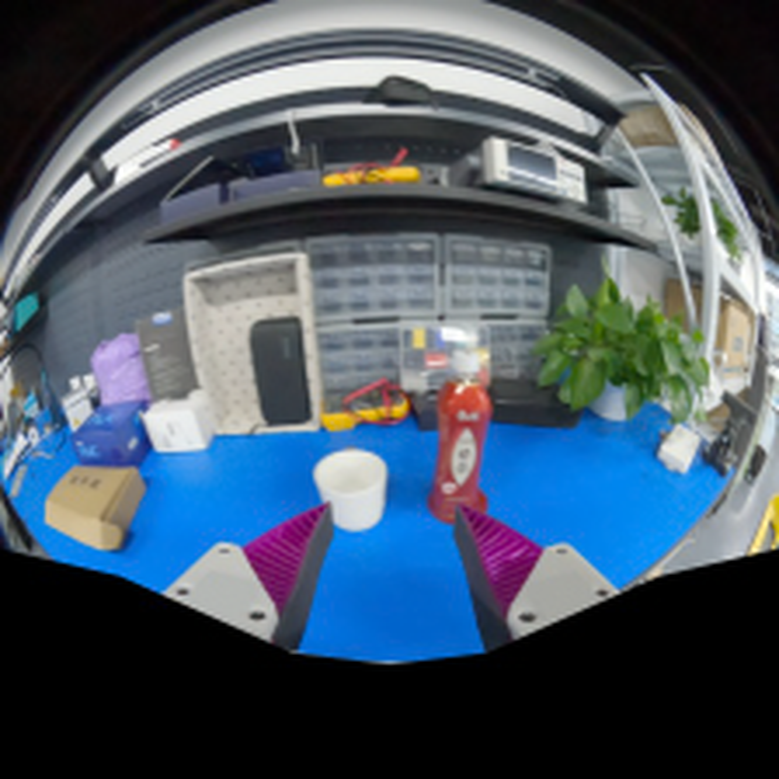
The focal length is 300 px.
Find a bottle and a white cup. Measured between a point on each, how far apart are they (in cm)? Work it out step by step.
Bottle: at (464, 405), depth ≈ 31.4 cm
White cup: at (352, 481), depth ≈ 41.0 cm
Difference across the image ≈ 17.3 cm
Depth difference = 41.0 - 31.4 = 9.6 cm
Distance = √(difference across the image² + depth difference²) = √(17.3² + 9.6²) = 19.8 cm
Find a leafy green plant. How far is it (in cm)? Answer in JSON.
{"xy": [599, 339], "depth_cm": 50.0}
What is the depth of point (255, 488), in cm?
44.4
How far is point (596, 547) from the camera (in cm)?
29.0
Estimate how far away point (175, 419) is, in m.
0.50
